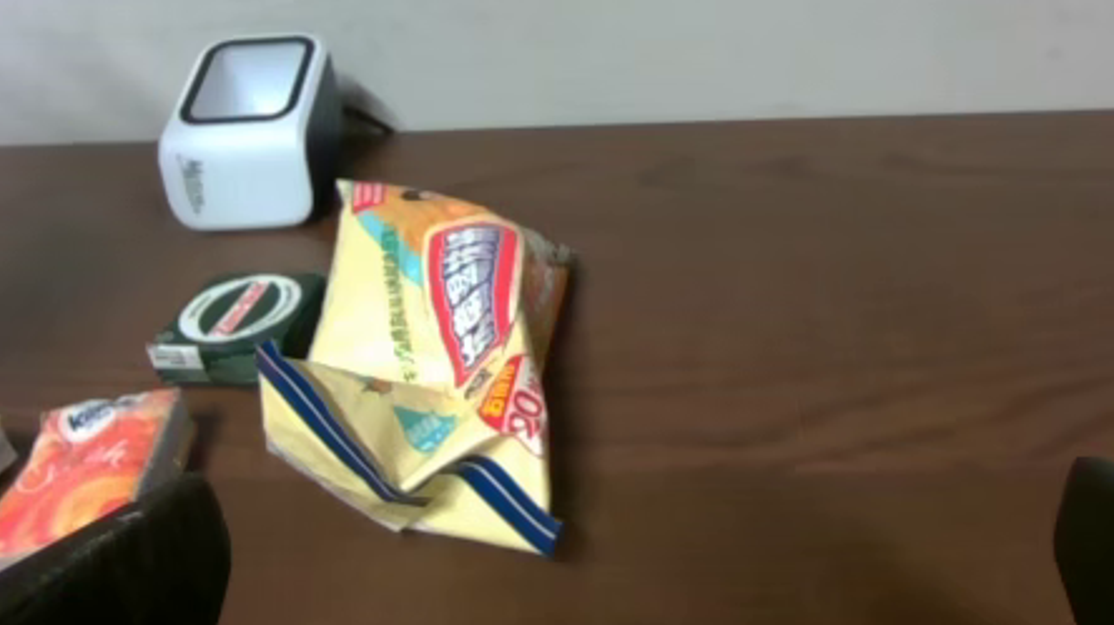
farther of the yellow snack bag and the white barcode scanner: The white barcode scanner.
the white barcode scanner width, estimated: 10 cm.
